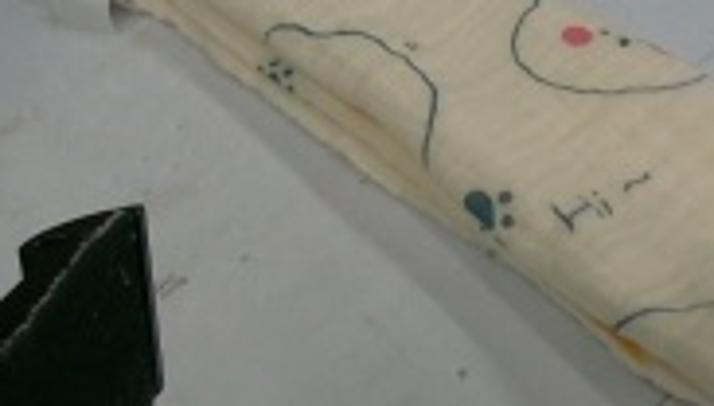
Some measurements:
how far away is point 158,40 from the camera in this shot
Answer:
29.2 cm or so.
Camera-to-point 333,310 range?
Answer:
Roughly 20.9 cm from the viewpoint.
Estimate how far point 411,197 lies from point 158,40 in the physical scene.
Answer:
I get 12.1 cm.
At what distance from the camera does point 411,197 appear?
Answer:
Point 411,197 sits about 22.0 cm away.
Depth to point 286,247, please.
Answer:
It's 22.4 cm away.
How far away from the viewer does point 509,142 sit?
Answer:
I'd say 19.6 cm.
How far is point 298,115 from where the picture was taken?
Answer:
The camera is 24.8 cm from point 298,115.
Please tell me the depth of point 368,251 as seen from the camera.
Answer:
21.7 cm, roughly.
